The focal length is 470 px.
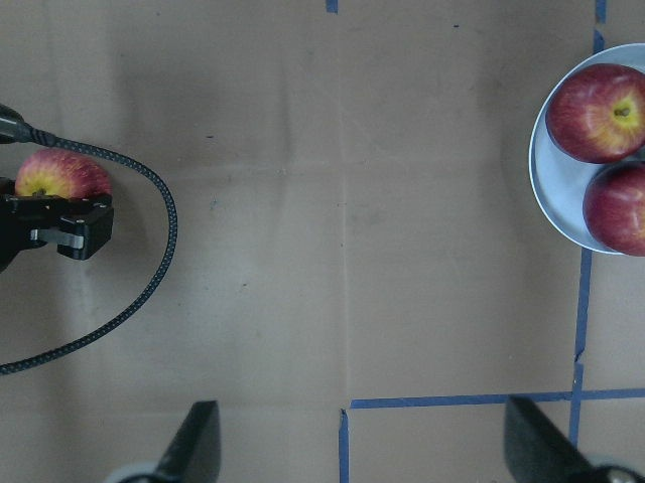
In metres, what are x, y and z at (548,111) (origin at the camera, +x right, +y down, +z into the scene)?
(0.183, -0.106, 0.388)

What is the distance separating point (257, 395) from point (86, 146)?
0.286 metres

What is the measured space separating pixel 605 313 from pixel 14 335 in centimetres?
57.6

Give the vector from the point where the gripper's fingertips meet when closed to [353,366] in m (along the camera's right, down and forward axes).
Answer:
(0.013, 0.067, 0.301)

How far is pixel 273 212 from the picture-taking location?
0.433m

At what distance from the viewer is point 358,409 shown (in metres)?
0.469

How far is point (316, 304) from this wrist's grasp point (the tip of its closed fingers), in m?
0.291

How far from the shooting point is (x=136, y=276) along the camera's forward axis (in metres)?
0.441

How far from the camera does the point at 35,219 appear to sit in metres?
0.321

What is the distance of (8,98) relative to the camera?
41.1cm

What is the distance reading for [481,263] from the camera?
0.444 m

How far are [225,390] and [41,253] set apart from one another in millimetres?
218

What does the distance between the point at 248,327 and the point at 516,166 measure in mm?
295

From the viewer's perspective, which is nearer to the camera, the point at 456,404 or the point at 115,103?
the point at 115,103

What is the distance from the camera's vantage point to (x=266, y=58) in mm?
410

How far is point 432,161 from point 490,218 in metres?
0.077

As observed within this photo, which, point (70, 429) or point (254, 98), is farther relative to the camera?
point (70, 429)

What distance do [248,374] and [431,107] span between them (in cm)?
30.9

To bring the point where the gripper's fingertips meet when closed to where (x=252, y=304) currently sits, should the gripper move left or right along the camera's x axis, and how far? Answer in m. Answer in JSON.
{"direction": "left", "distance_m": 0.084}

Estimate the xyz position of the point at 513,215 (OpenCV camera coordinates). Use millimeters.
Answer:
(173, -21, 437)

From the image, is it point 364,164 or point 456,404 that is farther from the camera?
point 456,404

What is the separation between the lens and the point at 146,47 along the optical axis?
406 millimetres

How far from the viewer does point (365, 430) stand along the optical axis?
473 millimetres

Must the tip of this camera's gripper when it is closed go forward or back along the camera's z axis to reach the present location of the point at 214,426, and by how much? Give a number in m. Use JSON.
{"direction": "back", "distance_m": 0.020}

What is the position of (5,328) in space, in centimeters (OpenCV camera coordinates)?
(-31.3, 8.8, 44.9)
